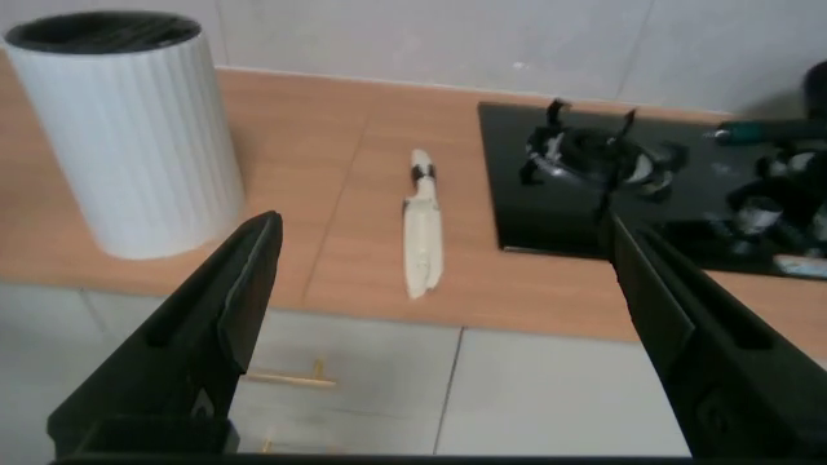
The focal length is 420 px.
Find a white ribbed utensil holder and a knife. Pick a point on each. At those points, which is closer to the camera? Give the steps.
White ribbed utensil holder: at (127, 98), depth ≈ 33.0 cm
Knife: at (420, 207), depth ≈ 50.7 cm
Compare the depths: 33.0 < 50.7
Closer: white ribbed utensil holder
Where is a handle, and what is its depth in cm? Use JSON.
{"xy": [262, 376], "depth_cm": 49.2}
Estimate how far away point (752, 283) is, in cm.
47.1
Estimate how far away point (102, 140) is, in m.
0.339
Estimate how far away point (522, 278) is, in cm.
44.7
